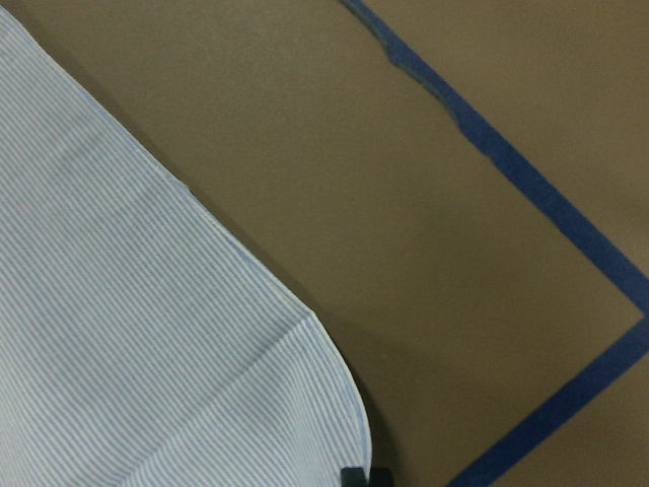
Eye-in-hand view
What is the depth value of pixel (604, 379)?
Around 7 inches.
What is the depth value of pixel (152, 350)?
Around 8 inches.
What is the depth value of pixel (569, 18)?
Around 7 inches.
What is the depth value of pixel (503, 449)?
Around 7 inches.
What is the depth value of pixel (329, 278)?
Around 8 inches.
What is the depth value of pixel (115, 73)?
Around 8 inches.
